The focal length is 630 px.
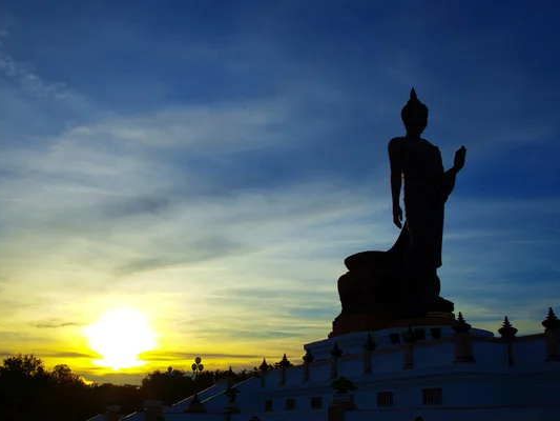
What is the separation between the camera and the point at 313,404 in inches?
1084

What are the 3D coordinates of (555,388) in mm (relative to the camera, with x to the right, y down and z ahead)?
(8749, 5662, 20110)

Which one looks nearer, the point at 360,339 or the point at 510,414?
the point at 510,414

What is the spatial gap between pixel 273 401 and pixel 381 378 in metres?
9.15

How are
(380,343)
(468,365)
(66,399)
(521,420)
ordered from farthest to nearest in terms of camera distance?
(66,399) > (380,343) > (468,365) > (521,420)

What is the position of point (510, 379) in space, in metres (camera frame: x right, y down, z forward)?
(7.53, 5.52, 20.68)

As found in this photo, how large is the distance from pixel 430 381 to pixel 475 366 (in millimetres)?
1720

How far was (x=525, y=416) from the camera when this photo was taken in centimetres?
1574

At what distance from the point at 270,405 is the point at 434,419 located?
14.8 meters

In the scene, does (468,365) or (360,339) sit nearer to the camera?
(468,365)

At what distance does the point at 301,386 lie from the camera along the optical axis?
28.3 m

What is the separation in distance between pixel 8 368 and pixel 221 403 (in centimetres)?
5165

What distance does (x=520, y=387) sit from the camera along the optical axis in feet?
67.5

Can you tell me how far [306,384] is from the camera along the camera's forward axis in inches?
1103

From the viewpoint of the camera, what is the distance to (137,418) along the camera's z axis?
1207 inches

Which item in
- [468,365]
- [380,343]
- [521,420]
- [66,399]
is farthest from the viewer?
[66,399]

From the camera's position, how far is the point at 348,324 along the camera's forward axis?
3006 cm

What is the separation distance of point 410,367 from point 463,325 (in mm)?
2887

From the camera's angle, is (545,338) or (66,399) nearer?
(545,338)

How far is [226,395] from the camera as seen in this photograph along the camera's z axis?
31.2 m

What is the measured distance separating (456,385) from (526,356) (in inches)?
112

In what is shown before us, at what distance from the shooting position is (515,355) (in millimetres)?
21316

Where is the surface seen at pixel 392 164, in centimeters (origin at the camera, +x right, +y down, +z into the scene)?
(573, -233, 3213)
